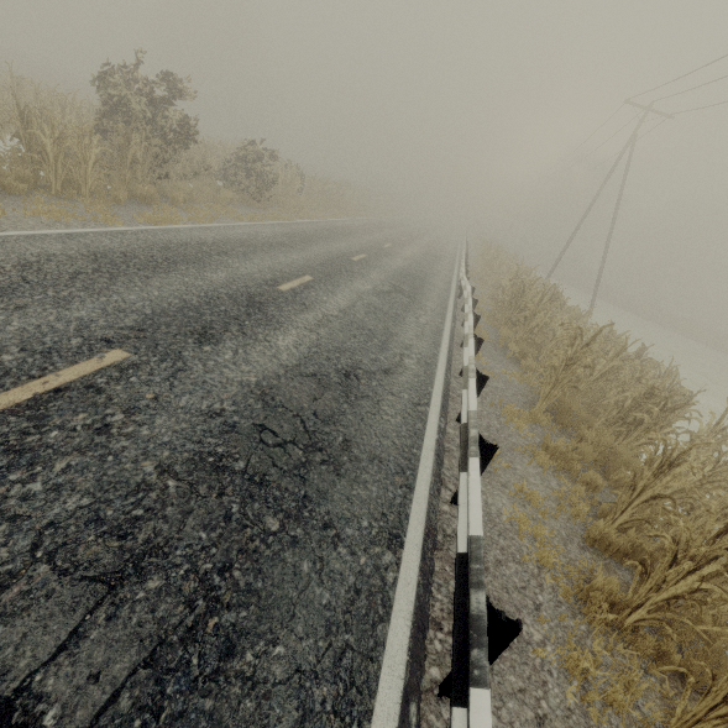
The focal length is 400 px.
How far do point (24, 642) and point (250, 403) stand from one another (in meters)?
2.66

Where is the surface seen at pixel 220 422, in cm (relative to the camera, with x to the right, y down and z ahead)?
(-145, 59, 399)

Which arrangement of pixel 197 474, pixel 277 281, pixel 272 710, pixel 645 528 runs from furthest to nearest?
pixel 277 281 > pixel 645 528 > pixel 197 474 > pixel 272 710

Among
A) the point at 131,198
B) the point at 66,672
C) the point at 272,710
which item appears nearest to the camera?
the point at 66,672

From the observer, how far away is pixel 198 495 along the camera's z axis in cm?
315

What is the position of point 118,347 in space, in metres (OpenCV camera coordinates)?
(-2.76, -0.17, 4.45)

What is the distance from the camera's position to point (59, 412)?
3.36 metres

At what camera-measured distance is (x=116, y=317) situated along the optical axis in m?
5.02

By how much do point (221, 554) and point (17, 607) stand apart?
1097 mm

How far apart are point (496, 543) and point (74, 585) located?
374cm

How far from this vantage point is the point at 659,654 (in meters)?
3.59

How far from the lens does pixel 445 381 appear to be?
24.2 ft

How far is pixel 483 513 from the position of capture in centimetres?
460

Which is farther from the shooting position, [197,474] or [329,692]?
[197,474]

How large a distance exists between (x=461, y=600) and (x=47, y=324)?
16.2 ft

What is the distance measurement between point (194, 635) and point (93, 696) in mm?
512

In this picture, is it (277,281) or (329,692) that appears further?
(277,281)

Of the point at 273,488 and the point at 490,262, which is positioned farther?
the point at 490,262

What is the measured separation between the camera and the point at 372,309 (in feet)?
30.5

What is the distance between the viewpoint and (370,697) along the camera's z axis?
2.40m

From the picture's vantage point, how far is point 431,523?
13.2 ft

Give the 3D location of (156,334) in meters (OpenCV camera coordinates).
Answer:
(-2.60, -0.36, 4.97)
